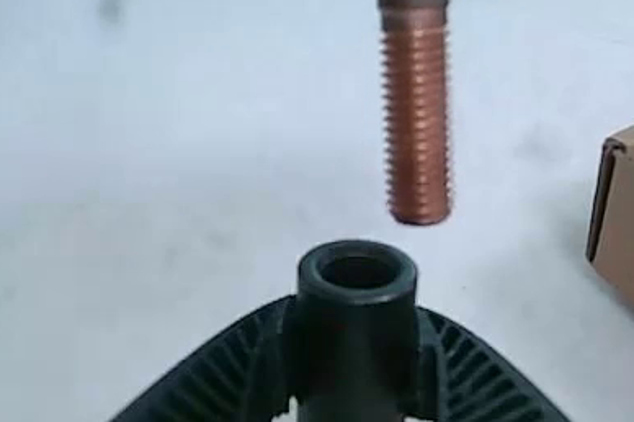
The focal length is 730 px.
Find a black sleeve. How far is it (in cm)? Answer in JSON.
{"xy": [357, 357], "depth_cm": 11.8}
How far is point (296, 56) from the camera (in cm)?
31.1
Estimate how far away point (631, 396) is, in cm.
17.9
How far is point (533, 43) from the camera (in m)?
0.31
